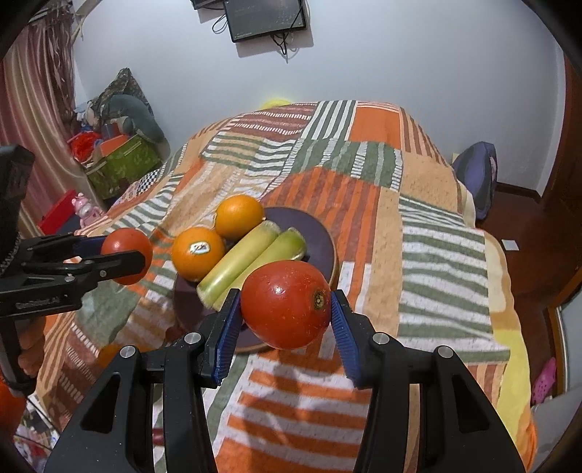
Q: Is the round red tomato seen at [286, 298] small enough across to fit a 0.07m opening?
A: Yep.
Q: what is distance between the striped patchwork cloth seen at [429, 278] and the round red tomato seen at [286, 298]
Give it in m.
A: Approximately 0.172m.
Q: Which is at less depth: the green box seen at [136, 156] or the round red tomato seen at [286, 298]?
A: The round red tomato.
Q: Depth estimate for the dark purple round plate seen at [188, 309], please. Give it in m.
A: Approximately 0.225m.
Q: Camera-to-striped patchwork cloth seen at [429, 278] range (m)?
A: Approximately 0.190m.
